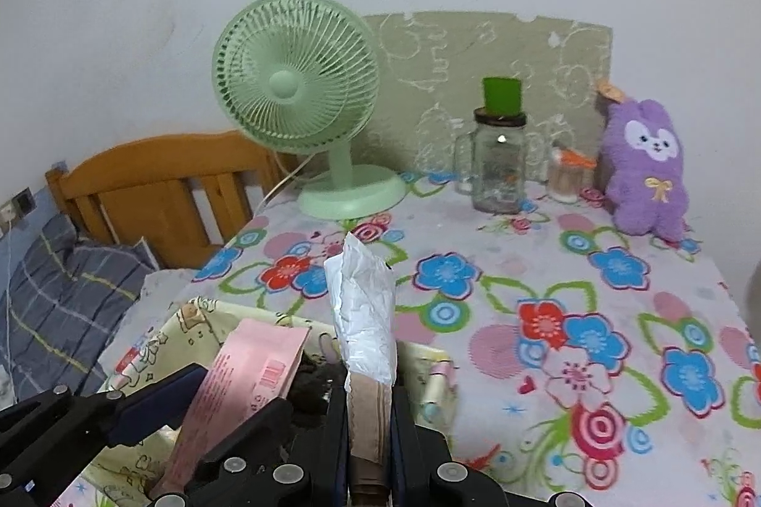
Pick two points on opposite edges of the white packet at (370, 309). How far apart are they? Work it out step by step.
True size ≈ 2.2 cm
Edges: (333, 316), (394, 305)
Size in the image = √((394 − 333)² + (316 − 305)²) = 62 px
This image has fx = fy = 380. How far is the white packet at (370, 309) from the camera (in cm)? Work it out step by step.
Depth = focal length × true size / size in the image = 380 × 2.2 / 62 = 13.5 cm
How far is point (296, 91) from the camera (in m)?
0.39
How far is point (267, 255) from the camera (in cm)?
49.4
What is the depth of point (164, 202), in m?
0.83
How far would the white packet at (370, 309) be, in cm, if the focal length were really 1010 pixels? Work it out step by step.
Depth = focal length × true size / size in the image = 1010 × 2.2 / 62 = 35.8 cm
